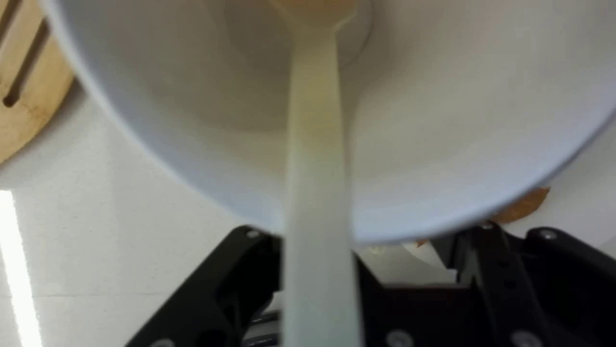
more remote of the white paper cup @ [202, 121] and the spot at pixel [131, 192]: The spot at pixel [131, 192].
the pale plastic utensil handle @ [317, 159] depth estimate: 6.2 centimeters.
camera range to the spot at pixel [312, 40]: 9.1 centimeters.
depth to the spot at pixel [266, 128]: 7.6 centimeters.
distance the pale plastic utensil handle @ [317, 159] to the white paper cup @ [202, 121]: 2.1 centimeters.
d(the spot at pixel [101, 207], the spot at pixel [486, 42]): 16.6 centimeters.
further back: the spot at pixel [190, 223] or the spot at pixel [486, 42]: The spot at pixel [190, 223].
